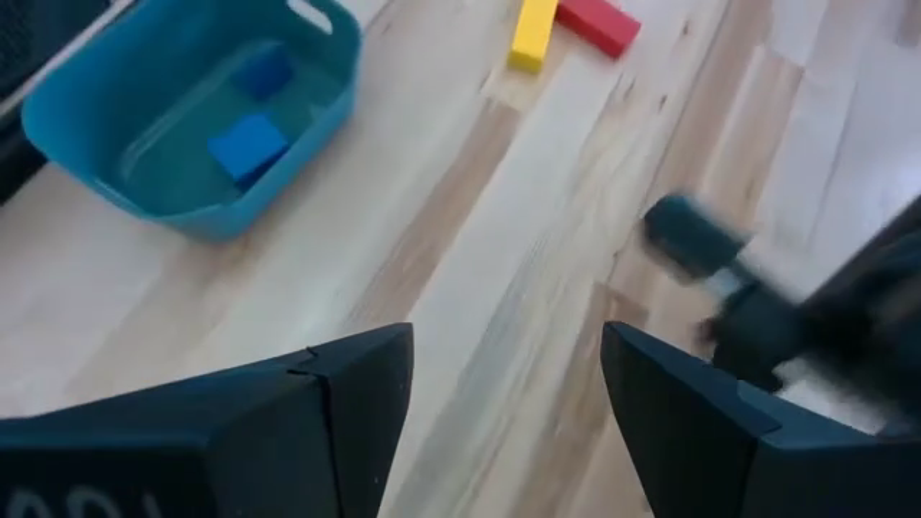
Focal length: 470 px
Prompt: If I push the small blue block seen at (251, 144) from its right side, will it move toward the centre or away from the centre of the photo? Return JSON.
Response: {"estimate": "away from the centre"}

Prompt: Is the blue bin seen at (141, 85)'s pixel x-coordinate greater than half the image width? Return JSON.
Response: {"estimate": "no"}

